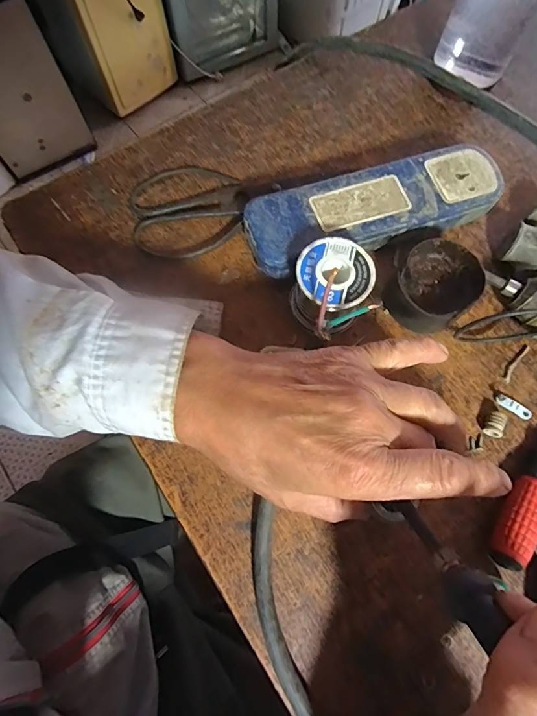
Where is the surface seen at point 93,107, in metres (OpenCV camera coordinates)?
(-0.643, -0.916, 1.414)

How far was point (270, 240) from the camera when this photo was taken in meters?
0.282

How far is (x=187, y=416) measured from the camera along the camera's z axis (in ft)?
0.645

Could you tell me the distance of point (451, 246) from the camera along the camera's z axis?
28.0 centimetres

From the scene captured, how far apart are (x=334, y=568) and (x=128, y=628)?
28.6 centimetres

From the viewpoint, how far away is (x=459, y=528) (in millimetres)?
257

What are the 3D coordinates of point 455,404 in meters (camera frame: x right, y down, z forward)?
(0.136, 0.034, 0.280)

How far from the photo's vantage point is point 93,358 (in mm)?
204

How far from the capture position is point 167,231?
0.316 meters

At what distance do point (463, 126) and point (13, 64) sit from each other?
1.127 m

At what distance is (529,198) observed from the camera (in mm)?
337

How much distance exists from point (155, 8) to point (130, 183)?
46.01 inches

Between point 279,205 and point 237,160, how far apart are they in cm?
8.6

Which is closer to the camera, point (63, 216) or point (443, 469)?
point (443, 469)

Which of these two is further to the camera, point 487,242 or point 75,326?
point 487,242

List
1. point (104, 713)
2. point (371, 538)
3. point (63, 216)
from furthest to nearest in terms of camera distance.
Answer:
point (104, 713) > point (63, 216) > point (371, 538)

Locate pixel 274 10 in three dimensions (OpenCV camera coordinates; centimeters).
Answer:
(2.1, -119.6, 132.9)

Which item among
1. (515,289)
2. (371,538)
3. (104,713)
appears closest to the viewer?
(371,538)

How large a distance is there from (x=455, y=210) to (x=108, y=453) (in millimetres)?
500

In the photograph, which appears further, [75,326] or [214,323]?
[214,323]

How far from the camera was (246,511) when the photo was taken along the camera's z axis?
258 millimetres

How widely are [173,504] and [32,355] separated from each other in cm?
12.8

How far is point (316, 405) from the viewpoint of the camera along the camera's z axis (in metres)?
0.189
